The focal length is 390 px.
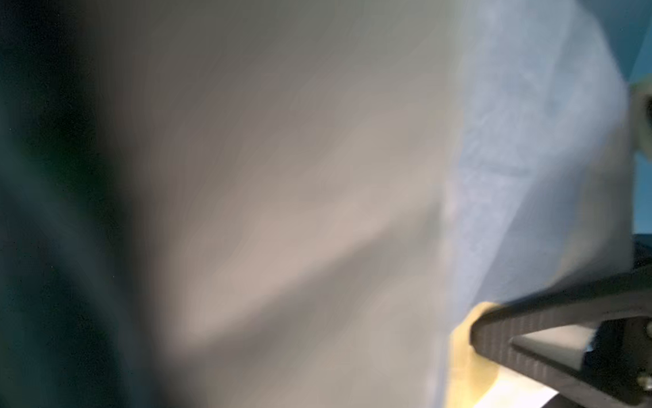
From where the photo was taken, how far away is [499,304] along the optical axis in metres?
0.170

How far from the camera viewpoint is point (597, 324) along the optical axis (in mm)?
167

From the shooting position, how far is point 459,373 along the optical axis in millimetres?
166

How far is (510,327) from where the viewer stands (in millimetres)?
167

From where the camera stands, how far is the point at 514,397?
191mm

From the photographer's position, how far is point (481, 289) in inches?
6.24
